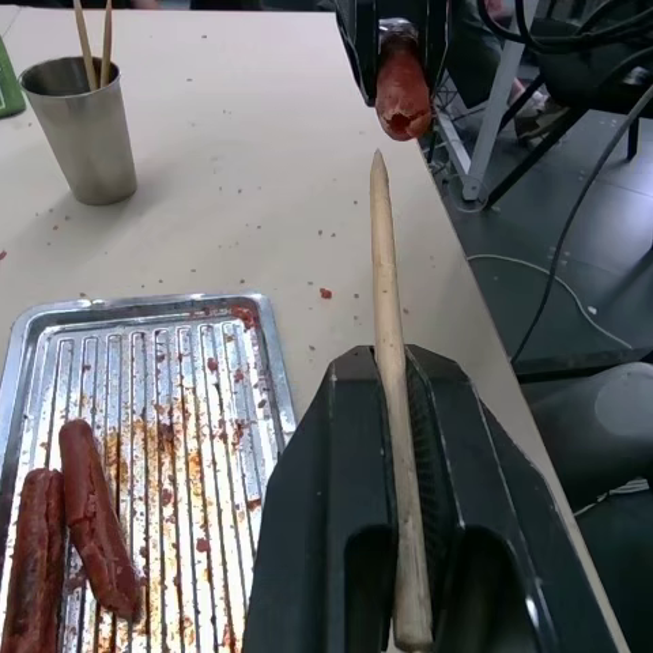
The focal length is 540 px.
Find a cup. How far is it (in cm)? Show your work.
Pixel: (80, 129)
Edges: (50, 145), (124, 111)
Size in pixels = sqrt((124 - 50)^2 + (145 - 111)^2) = 81 px
Actual size: about 5.5 cm
Distance from the camera = focal length * actual size / size in pixels = 540 * 5.5 / 81 = 36.7 cm
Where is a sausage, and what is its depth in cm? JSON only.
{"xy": [402, 95], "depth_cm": 14.7}
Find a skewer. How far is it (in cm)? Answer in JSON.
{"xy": [385, 272], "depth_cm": 11.1}
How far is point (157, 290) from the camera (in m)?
0.329
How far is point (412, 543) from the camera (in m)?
0.067
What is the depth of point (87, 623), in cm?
20.0
